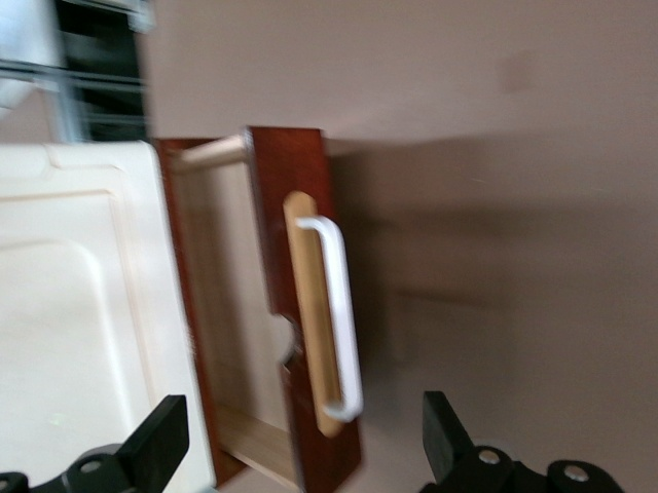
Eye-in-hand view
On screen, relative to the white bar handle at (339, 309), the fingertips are lower.
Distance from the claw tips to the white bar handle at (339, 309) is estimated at 145 millimeters.
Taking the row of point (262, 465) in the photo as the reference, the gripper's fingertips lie above it.
